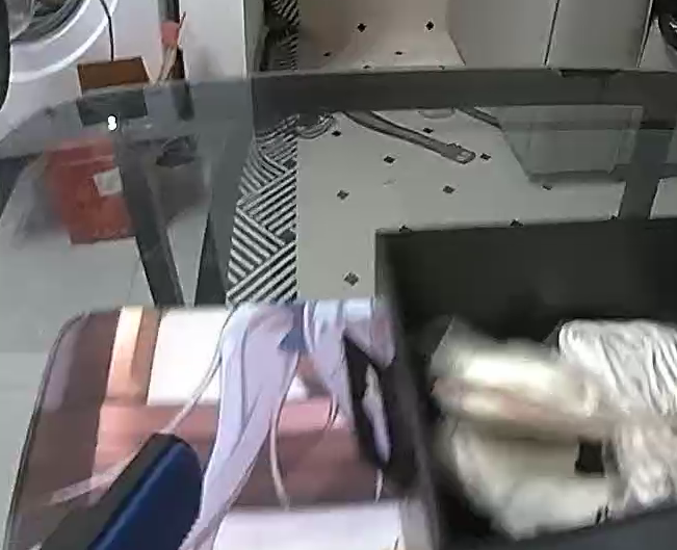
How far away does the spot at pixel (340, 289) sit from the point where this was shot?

Looks like 31.6 cm.

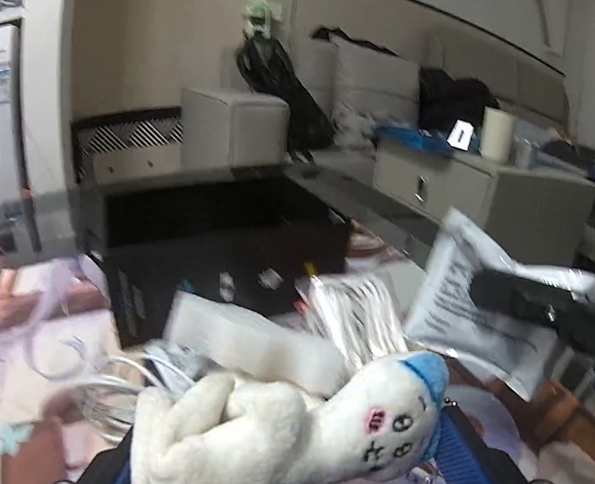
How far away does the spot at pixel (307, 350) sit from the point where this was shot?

Looks like 20.2 cm.

